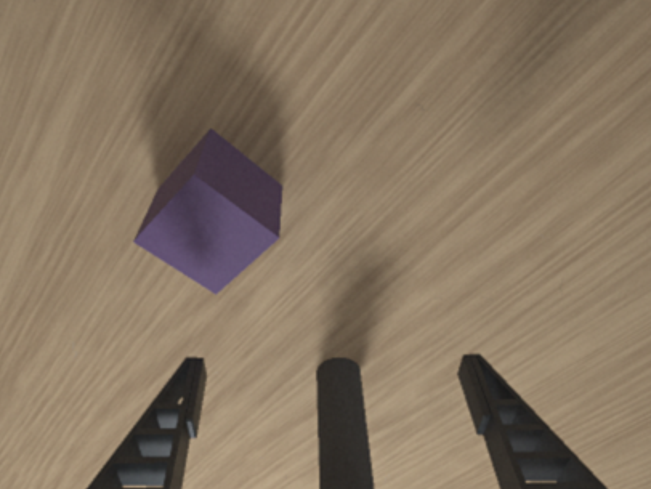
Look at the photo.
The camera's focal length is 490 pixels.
- Please report the distance between the lens and the cylinder seen at (343,452). I need it in cm. Answer in JSON.
- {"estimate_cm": 17.7}
- Please report the distance between the lens and the block seen at (212,214). I need it in cm. Answer in JSON.
- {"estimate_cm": 13.2}
- Please report the distance between the lens and the point at (441,364). I need it in cm. Answer in JSON.
- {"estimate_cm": 21.8}
- Please report the distance between the lens and the point at (411,355). I need it in cm. Answer in JSON.
- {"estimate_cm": 21.3}
- Please report the distance between the lens and the point at (133,252). I need it in cm. Answer in JSON.
- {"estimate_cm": 17.5}
- Please report the distance between the lens and the point at (598,315). I need it in cm. Answer in JSON.
- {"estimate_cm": 20.2}
